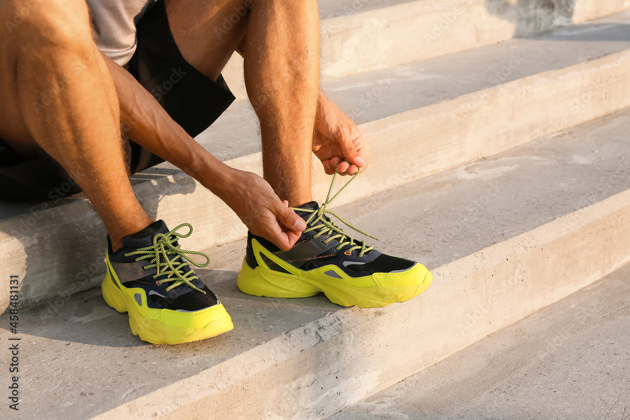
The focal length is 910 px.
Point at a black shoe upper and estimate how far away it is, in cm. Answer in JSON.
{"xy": [326, 253], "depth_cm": 137.3}
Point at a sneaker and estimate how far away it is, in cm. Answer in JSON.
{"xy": [329, 266], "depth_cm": 136.4}
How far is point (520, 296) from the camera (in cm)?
158.8
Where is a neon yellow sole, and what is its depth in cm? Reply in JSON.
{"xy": [334, 287], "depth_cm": 137.2}
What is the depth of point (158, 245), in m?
1.297
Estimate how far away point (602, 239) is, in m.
1.704
